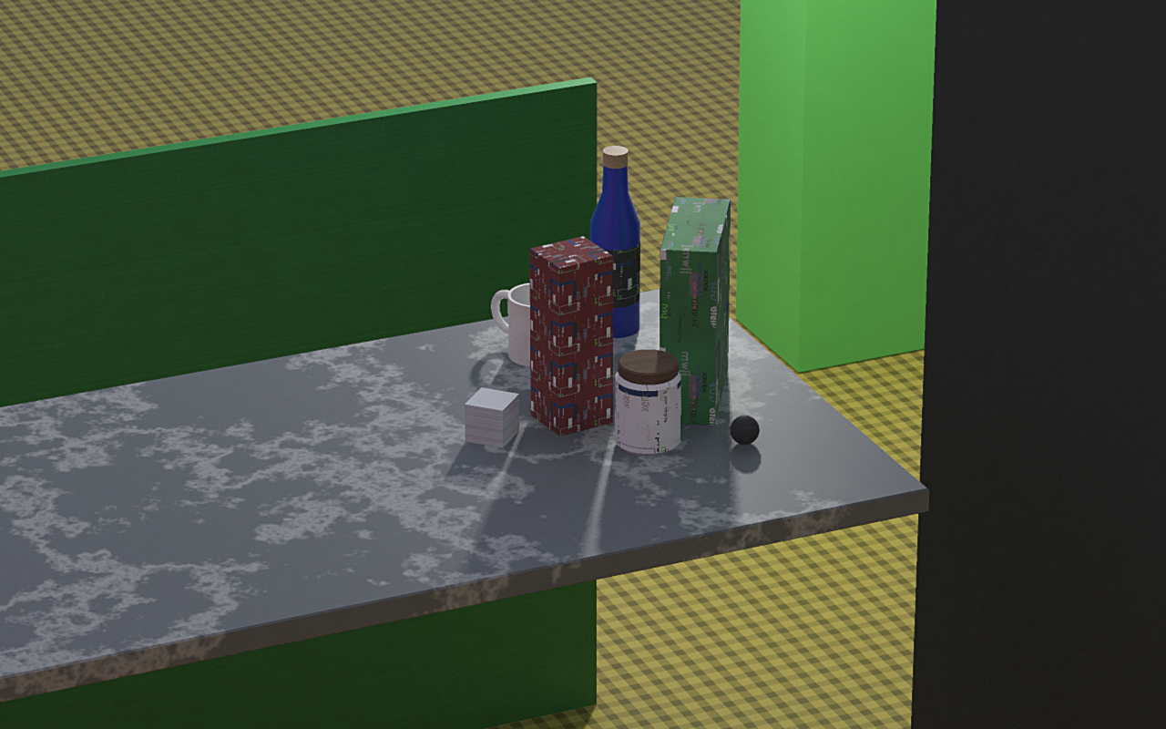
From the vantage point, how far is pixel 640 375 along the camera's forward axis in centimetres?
483.2

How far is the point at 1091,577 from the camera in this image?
5204 millimetres

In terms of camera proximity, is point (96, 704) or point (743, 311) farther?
point (743, 311)

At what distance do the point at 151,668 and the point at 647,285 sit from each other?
2.816m

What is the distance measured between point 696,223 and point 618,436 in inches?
10.39

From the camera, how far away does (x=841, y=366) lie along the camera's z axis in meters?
6.905

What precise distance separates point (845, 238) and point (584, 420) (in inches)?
76.55

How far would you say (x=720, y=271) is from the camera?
4910mm

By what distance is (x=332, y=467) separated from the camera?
485.0cm

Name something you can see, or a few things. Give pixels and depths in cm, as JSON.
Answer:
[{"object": "box", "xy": [697, 302], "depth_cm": 488.7}, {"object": "block", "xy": [492, 417], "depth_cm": 488.5}]

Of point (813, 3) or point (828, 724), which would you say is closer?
point (828, 724)

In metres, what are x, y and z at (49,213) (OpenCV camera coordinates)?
(-0.654, -0.185, 5.273)

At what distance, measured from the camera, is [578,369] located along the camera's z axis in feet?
16.081

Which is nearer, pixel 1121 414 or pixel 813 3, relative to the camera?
pixel 1121 414

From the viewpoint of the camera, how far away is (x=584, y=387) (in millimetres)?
4915

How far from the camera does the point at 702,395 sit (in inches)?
194.29

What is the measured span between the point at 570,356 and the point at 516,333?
0.696ft

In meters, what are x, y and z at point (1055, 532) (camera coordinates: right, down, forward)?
(0.579, 0.206, 5.271)
